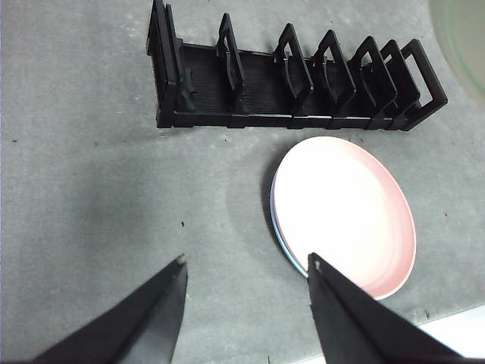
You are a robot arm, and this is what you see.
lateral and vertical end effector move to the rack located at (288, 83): Right 5.3 cm / up 3.4 cm.
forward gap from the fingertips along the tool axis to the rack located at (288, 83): 37.0 cm.
